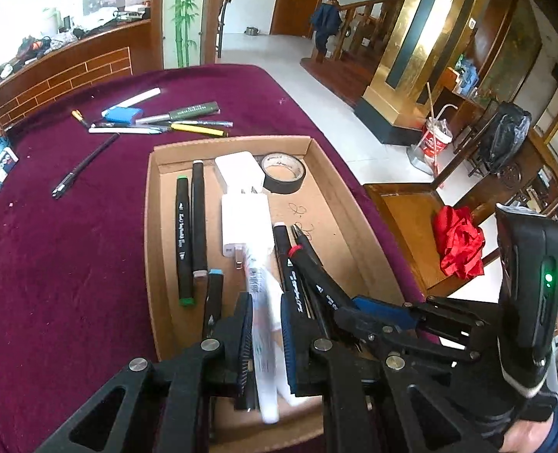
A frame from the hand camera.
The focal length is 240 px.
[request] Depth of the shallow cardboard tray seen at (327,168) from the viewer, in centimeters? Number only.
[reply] 28.2
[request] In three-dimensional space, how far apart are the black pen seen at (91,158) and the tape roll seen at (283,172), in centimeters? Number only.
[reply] 28.0
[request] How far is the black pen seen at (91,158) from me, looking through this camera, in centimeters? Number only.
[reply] 25.6
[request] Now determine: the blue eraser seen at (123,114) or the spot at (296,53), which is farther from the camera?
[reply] spot at (296,53)
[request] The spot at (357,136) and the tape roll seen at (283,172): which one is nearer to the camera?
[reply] tape roll seen at (283,172)
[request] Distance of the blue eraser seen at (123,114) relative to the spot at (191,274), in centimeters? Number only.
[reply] 31.3
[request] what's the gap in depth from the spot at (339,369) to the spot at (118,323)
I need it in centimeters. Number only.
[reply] 10.3
